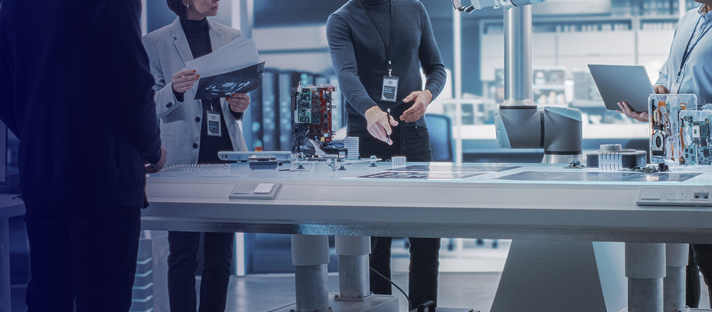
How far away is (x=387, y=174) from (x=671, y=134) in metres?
0.76

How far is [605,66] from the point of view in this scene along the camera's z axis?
7.85ft

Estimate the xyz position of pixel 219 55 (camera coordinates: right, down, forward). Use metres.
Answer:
(-0.39, -0.29, 2.26)

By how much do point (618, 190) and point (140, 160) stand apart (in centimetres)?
103

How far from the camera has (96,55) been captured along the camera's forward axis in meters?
1.60

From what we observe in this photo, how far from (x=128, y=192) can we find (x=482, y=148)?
164 inches

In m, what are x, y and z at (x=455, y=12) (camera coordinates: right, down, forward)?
(0.68, -0.98, 5.37)

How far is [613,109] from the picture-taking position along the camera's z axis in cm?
241

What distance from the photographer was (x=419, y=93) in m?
2.60

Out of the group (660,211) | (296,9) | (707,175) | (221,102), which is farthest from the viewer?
(296,9)

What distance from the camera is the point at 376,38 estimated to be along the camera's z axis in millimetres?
2772

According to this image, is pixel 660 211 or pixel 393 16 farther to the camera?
pixel 393 16

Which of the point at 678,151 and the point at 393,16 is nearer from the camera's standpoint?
the point at 678,151

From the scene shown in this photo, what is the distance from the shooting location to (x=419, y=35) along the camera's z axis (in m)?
2.86

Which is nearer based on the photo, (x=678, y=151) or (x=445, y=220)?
(x=445, y=220)

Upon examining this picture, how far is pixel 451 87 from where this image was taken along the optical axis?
553cm

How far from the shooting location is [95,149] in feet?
5.33

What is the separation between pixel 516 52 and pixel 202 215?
3.44ft

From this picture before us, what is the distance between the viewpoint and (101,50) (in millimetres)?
1600

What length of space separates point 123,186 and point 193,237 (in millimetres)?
1089

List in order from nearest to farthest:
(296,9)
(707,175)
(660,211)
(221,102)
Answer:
(660,211), (707,175), (221,102), (296,9)

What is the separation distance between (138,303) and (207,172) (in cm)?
174

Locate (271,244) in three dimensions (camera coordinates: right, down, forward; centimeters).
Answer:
(-56, 59, 528)
